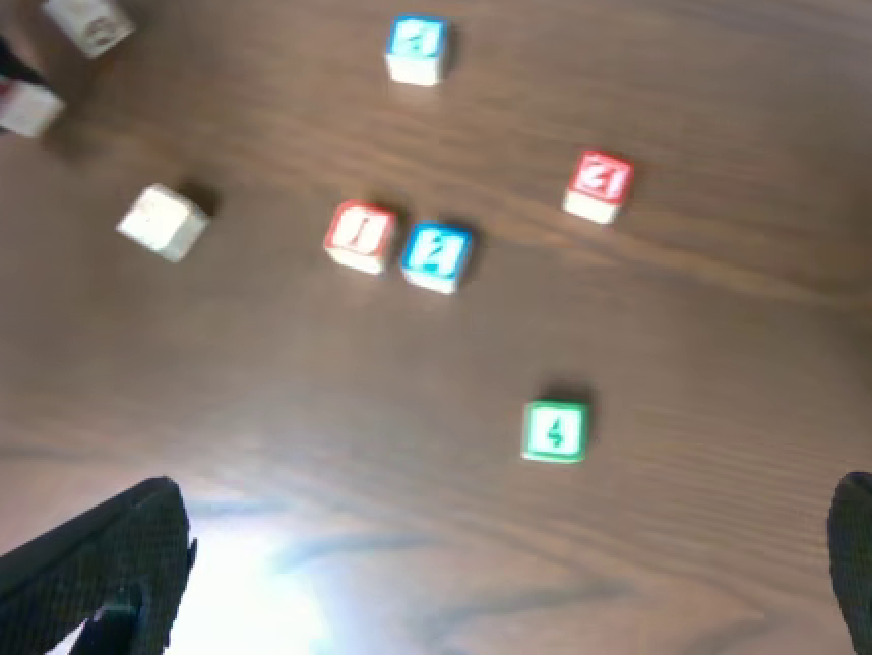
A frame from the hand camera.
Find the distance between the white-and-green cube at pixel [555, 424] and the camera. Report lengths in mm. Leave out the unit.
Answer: 355
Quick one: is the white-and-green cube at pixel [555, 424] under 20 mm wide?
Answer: no
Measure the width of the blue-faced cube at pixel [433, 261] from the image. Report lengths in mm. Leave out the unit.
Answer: 35
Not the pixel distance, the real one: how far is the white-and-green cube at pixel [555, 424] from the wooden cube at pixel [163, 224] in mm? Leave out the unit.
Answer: 253
